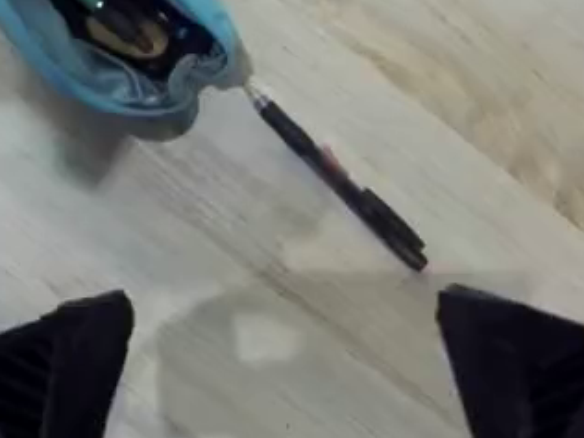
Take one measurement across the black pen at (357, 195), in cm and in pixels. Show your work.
True span ≈ 14.4 cm
Endpoints: (247, 85), (426, 264)
Apparent span = √((426 − 247)² + (264 − 85)²) = 253 px
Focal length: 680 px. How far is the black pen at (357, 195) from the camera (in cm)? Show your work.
Distance from the camera = focal length × true span ÷ apparent span = 680 × 14.4 ÷ 253 = 38.7 cm
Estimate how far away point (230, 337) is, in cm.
38.3
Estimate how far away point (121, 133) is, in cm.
38.1
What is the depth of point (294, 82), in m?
0.39
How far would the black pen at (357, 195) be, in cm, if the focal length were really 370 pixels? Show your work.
Distance from the camera = focal length × true span ÷ apparent span = 370 × 14.4 ÷ 253 = 21.1 cm
